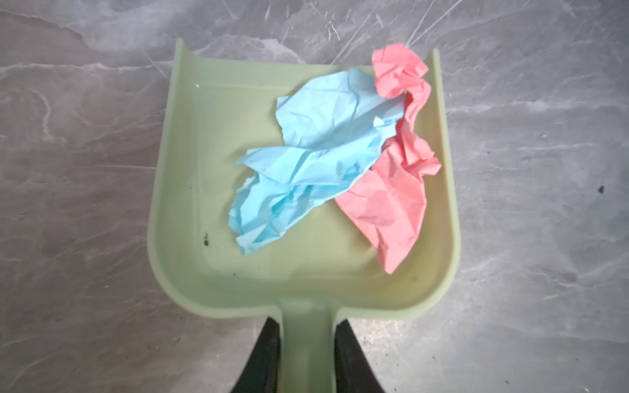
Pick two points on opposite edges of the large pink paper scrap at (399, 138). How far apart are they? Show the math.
Physical size ≈ 9.0 cm
Edges: (372, 244), (420, 58)
Size in the image = √((420 − 372)² + (244 − 58)²) = 192 px
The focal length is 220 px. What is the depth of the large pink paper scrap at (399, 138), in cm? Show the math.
Depth = focal length × physical size ÷ size in the image = 220 × 9.0 ÷ 192 = 10.3 cm
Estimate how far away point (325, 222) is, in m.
0.109
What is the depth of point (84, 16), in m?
0.172
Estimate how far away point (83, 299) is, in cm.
15.1
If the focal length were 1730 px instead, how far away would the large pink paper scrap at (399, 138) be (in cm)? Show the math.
Depth = focal length × physical size ÷ size in the image = 1730 × 9.0 ÷ 192 = 81.1 cm
